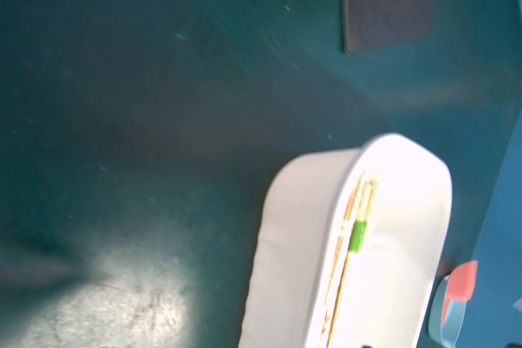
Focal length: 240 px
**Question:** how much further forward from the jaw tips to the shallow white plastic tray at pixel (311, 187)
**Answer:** About 5.4cm

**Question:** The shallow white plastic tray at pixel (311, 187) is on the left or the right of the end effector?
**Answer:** Right

